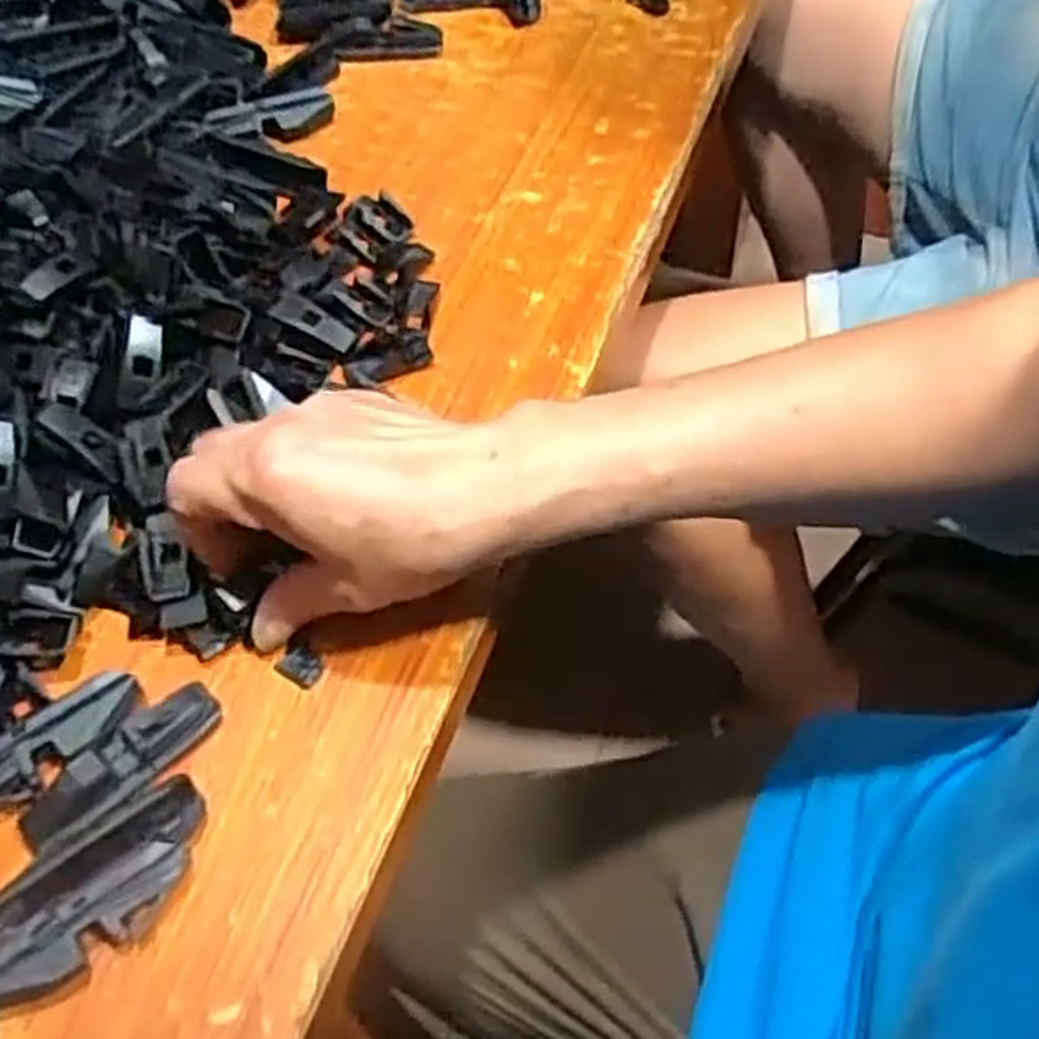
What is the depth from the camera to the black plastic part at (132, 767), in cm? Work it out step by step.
Edges: (24, 839), (211, 694)
True size across the line of sight ≈ 8.4 cm
Size in pixels = √((211 - 24)² + (839 - 694)²) = 237 px
Focal length ≈ 1070 px
Distance from the camera = focal length × true size / size in pixels = 1070 × 8.4 / 237 = 37.9 cm
